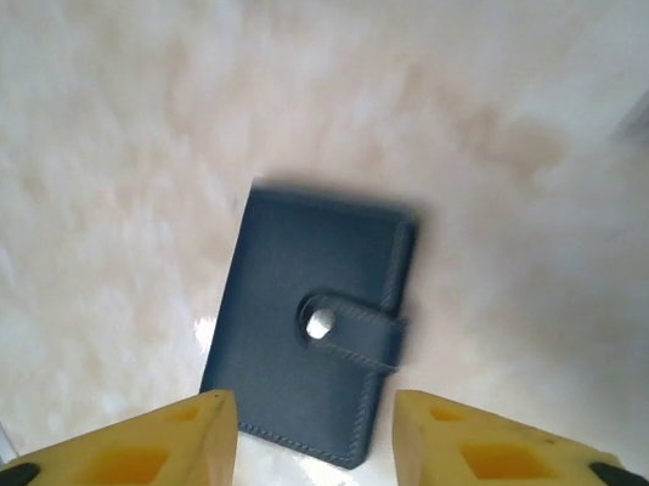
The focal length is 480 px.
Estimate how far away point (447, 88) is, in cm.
20.8
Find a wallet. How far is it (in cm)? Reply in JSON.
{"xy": [308, 338], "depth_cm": 19.4}
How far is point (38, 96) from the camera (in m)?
0.28
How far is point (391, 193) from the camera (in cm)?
20.9
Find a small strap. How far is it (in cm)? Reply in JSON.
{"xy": [365, 337], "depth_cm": 18.6}
